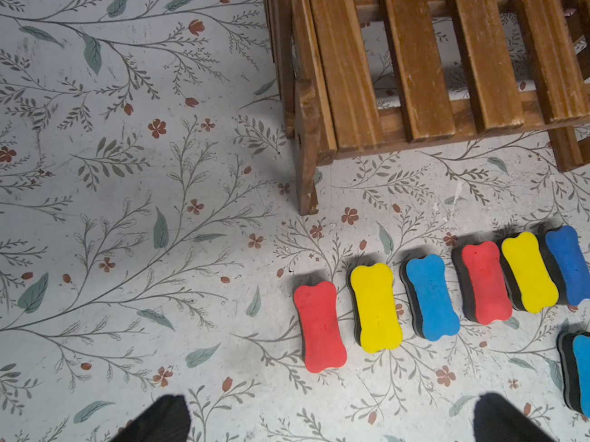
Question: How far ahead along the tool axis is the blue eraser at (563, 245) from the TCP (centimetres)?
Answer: Approximately 19.6 cm

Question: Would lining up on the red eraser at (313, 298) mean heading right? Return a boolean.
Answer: False

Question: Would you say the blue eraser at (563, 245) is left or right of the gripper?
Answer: Right

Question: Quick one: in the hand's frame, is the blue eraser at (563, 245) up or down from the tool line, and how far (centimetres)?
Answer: 5.2 cm down

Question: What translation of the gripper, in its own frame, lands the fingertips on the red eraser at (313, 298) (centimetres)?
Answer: 1.1 cm to the left, 7.5 cm down and 14.9 cm forward

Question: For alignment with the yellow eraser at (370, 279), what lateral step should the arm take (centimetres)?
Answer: 3.9 cm to the right

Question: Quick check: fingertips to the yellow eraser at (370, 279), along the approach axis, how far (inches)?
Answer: Approximately 6.4 in

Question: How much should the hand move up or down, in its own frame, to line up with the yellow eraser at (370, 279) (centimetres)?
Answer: 6.6 cm down

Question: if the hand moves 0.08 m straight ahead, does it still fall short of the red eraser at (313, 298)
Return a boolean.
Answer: True

